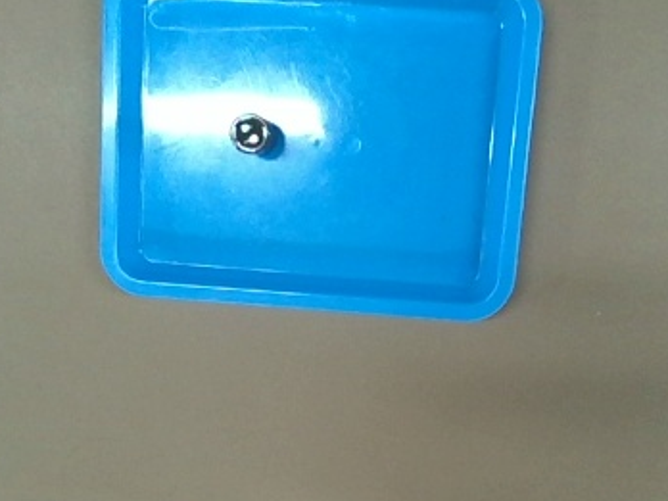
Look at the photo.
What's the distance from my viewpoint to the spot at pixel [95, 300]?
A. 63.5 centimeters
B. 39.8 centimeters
A. 63.5 centimeters

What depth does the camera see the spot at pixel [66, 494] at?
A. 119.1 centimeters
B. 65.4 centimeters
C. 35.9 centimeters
B. 65.4 centimeters

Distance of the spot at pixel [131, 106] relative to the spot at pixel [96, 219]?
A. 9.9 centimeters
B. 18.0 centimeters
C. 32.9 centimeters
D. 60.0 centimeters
A. 9.9 centimeters

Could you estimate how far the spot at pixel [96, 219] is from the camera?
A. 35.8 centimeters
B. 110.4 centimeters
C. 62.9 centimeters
C. 62.9 centimeters

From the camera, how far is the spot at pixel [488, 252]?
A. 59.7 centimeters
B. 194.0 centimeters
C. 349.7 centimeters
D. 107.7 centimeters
A. 59.7 centimeters

